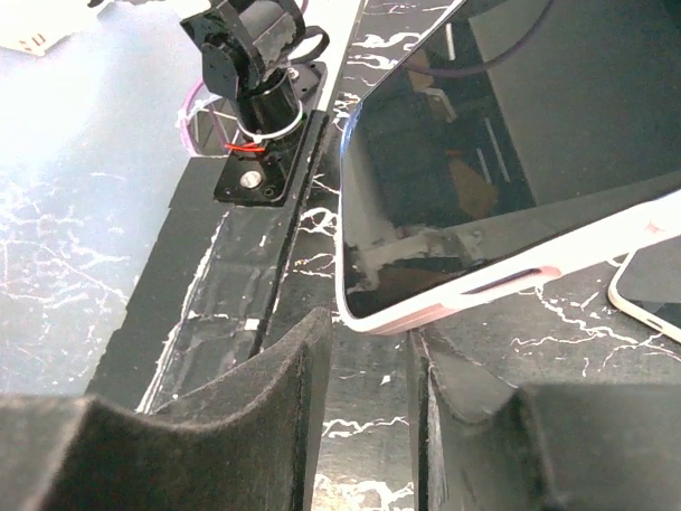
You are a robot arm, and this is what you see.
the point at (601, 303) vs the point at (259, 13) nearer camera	the point at (601, 303)
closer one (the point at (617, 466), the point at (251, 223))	the point at (617, 466)
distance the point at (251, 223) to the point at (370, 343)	6.4 inches
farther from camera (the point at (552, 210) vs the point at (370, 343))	the point at (370, 343)
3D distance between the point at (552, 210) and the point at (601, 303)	12.0 inches
